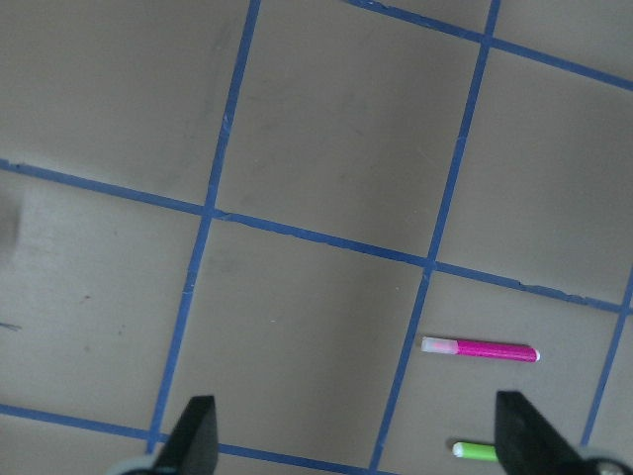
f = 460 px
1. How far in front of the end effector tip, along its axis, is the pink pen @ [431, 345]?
32.6 cm
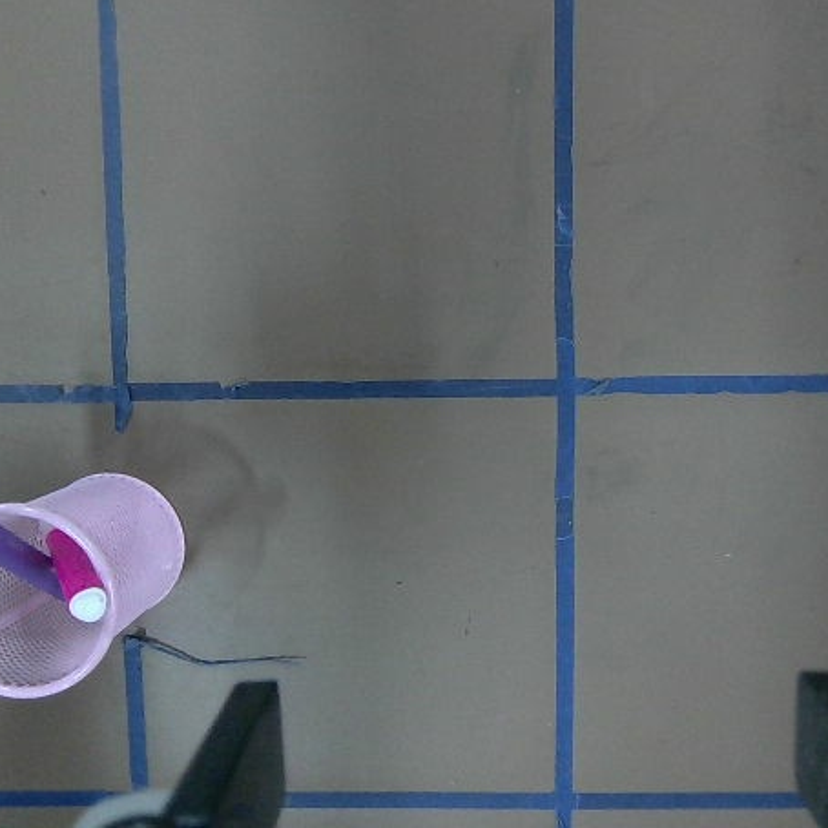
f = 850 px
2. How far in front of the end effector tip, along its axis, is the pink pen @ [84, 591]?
21.3 cm
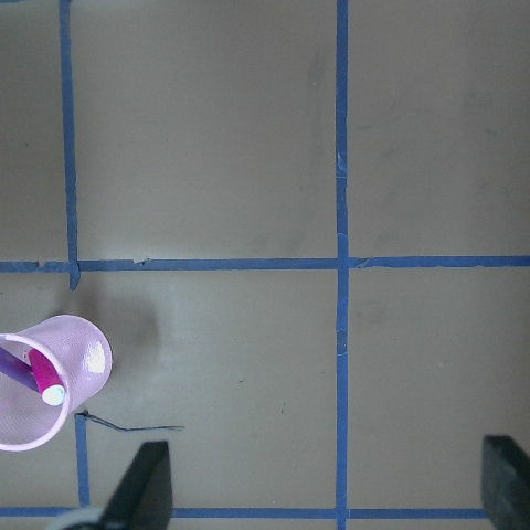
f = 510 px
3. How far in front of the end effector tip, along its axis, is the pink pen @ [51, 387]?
21.5 cm
